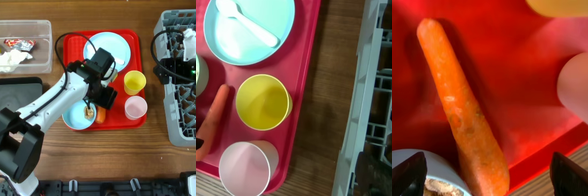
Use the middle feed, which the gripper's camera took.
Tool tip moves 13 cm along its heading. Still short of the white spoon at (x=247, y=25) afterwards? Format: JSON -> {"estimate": true}
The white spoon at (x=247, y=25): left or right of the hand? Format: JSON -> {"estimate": "left"}
